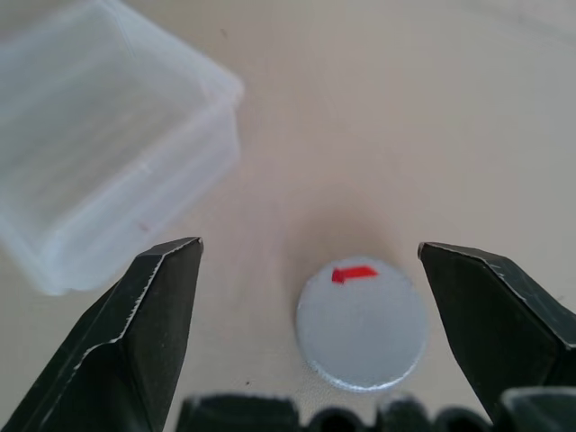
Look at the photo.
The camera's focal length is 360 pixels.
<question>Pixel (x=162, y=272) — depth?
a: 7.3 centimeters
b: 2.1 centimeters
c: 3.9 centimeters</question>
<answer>a: 7.3 centimeters</answer>
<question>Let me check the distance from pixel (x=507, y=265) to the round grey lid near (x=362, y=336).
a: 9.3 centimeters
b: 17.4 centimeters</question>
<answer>a: 9.3 centimeters</answer>
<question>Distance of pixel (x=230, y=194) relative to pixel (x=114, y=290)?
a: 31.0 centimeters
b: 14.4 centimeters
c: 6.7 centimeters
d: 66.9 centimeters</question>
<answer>b: 14.4 centimeters</answer>
